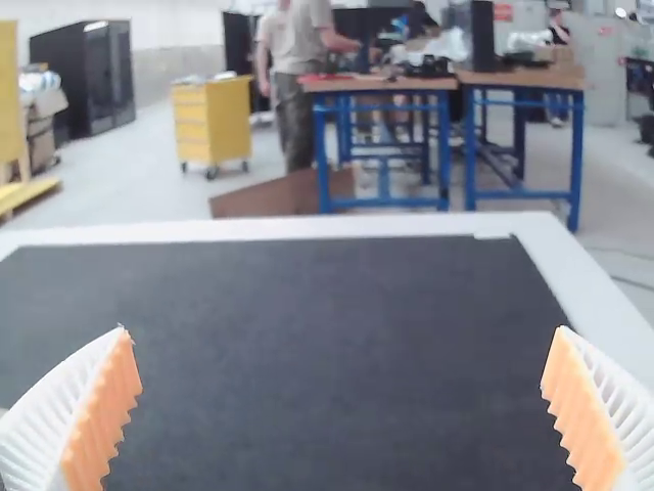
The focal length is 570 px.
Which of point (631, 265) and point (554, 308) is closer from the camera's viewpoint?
point (554, 308)

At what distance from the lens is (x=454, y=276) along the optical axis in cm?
81.4

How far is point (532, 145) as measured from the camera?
5.909 meters

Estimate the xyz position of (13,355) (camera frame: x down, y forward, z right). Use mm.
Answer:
(129, 618, -424)

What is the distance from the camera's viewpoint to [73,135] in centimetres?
659.9

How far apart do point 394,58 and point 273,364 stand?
105.09 inches

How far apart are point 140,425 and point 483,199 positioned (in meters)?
3.632

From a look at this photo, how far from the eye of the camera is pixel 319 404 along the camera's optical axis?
534 millimetres

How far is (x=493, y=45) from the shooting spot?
8.528ft

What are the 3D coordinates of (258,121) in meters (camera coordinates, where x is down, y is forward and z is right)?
(-1.812, 7.250, -1.016)

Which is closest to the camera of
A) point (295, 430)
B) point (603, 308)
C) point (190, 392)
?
point (295, 430)

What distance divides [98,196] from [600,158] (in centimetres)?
528.7

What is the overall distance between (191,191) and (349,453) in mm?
4346

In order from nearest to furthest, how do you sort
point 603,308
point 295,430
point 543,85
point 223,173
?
1. point 295,430
2. point 603,308
3. point 543,85
4. point 223,173

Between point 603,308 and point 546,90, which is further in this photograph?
point 546,90

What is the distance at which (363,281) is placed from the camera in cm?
81.5

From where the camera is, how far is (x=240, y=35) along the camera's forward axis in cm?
638.2

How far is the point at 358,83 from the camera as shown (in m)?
2.618

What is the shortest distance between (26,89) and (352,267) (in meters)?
5.523

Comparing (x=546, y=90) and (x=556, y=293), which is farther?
(x=546, y=90)

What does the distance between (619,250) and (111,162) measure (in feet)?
18.025

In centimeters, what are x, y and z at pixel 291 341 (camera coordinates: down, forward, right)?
(9.8, 65.7, -5.0)

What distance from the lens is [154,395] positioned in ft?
1.800
